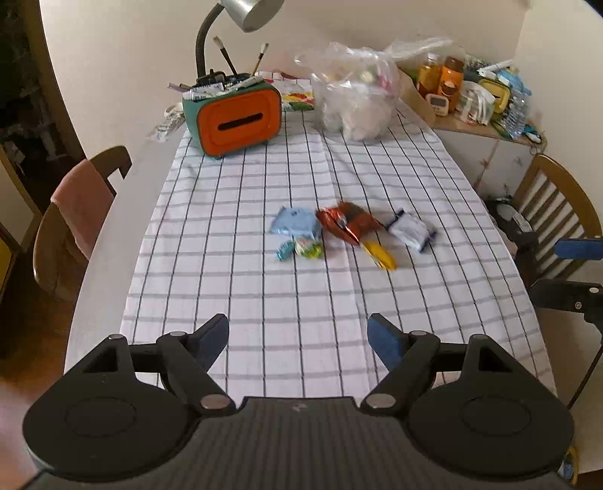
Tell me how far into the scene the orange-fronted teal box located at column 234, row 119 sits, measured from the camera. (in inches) 20.5 in
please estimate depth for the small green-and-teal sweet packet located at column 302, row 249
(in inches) 16.8 in
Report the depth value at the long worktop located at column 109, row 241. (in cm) 44.3 cm
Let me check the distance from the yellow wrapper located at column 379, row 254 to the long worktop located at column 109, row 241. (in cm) 47.2 cm
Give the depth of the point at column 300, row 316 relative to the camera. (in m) 0.376 m
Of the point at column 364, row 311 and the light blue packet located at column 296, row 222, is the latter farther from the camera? Yes
